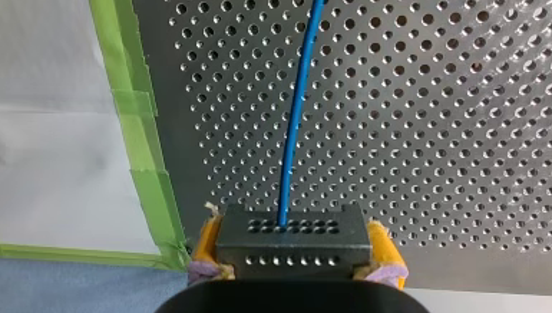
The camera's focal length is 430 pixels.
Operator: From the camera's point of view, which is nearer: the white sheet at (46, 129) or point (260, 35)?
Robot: point (260, 35)
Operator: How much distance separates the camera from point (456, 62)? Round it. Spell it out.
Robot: thirty-five centimetres
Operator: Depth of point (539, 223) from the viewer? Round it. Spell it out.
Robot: forty-one centimetres
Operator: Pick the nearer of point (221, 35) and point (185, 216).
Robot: point (221, 35)
